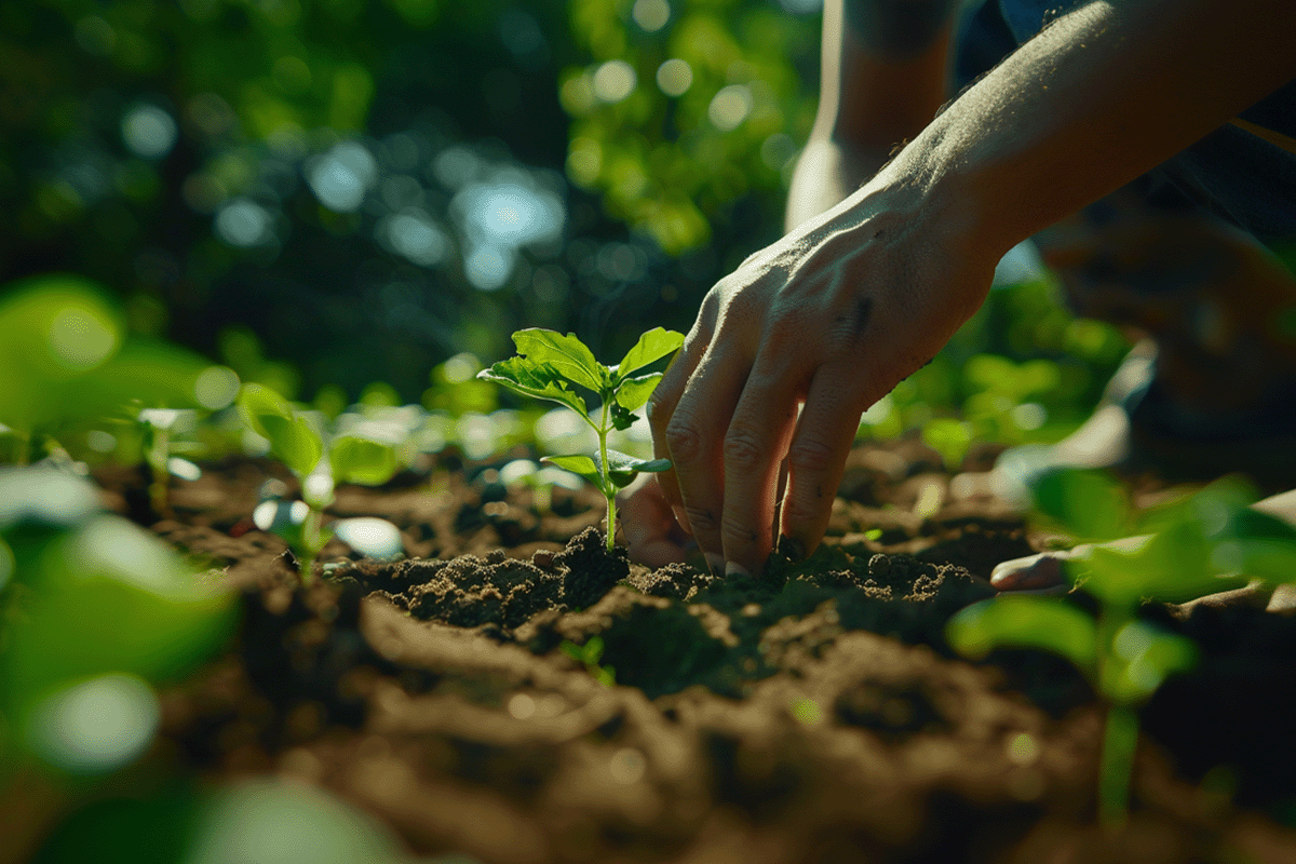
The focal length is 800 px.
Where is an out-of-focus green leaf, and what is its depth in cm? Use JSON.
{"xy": [1024, 629], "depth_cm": 24.1}
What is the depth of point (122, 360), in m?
0.234
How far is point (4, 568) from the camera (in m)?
0.212
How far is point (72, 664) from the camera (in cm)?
19.3
